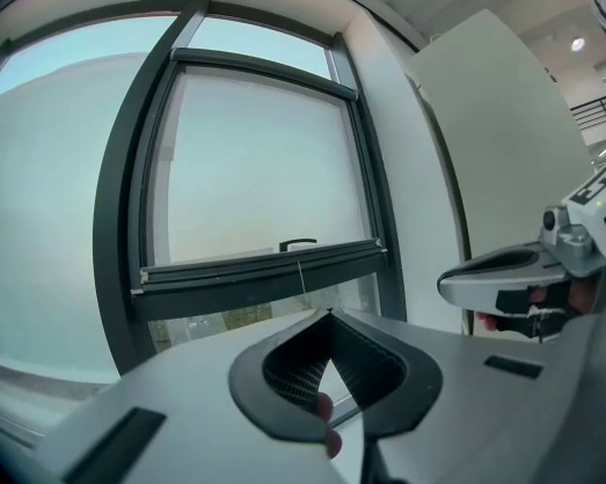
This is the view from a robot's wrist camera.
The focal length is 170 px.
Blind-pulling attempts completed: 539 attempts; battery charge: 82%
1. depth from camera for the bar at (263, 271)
49.7 cm
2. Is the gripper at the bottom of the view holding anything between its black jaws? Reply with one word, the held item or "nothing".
Nothing
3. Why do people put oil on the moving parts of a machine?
Oil reduces friction, so the parts move smoothly and wear out more slowly.
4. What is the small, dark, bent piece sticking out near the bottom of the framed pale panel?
A window handle
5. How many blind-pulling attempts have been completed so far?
539 attempts have been completed.
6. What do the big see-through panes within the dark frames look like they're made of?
They look like they're made of glass.
